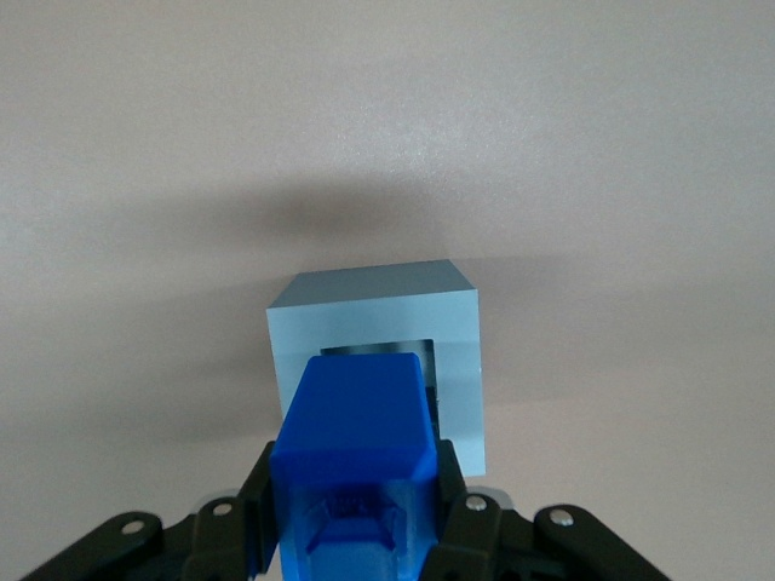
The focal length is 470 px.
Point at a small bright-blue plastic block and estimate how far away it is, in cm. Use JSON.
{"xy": [354, 454], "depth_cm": 12.9}
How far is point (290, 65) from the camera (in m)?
0.25
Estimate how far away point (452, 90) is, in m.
0.26
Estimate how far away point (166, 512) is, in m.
0.30
